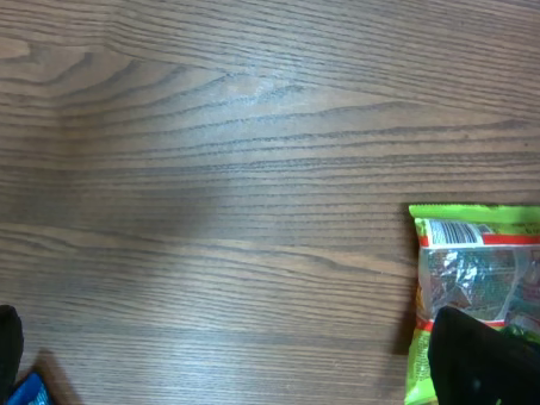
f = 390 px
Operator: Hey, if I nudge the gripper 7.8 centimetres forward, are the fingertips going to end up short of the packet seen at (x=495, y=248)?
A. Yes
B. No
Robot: A
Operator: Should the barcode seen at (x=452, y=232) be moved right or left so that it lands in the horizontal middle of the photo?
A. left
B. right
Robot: A
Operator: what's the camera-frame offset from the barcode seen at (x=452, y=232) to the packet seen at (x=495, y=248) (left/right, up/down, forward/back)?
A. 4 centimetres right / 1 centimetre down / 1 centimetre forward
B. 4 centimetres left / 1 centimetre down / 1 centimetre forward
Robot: A
